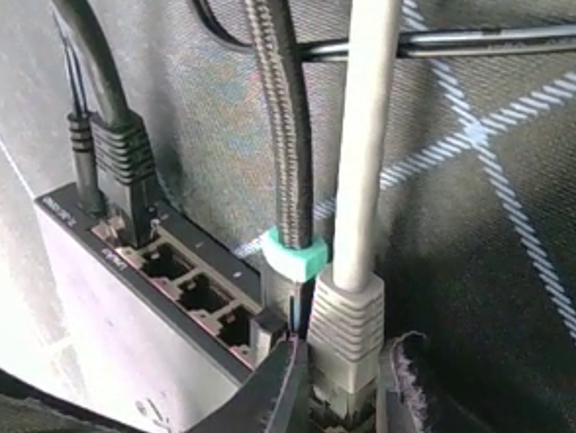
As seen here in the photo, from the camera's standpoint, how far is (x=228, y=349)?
16.5 centimetres

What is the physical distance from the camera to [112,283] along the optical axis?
0.612ft

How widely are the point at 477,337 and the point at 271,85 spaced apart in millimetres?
57

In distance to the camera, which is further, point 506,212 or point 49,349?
point 49,349

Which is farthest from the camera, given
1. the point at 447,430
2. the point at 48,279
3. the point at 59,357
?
the point at 59,357

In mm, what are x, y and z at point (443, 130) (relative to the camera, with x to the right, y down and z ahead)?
(24, -13, 118)

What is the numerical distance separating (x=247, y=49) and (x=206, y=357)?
0.211ft

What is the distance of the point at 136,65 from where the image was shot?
7.30 inches

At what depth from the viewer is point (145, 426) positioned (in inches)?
8.94

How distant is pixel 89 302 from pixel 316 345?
9.1 centimetres

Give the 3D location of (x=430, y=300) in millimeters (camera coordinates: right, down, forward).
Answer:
(26, 15, 138)

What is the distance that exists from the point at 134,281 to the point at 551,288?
103 millimetres

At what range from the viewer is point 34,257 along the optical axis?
32.7 centimetres

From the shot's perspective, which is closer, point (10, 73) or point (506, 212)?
point (506, 212)

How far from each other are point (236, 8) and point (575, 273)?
7.9cm

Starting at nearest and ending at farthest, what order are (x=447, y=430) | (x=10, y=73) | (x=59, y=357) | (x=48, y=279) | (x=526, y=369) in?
(x=447, y=430), (x=526, y=369), (x=10, y=73), (x=48, y=279), (x=59, y=357)

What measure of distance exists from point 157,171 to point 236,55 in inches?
2.26

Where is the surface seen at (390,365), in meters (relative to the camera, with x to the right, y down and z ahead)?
(0.018, 0.025, 0.128)

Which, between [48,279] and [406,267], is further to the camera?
[48,279]

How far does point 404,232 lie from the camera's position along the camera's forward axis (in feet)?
0.45

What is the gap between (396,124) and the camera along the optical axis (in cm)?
12.5

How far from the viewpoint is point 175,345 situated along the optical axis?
17.5cm

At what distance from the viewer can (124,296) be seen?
7.27 inches
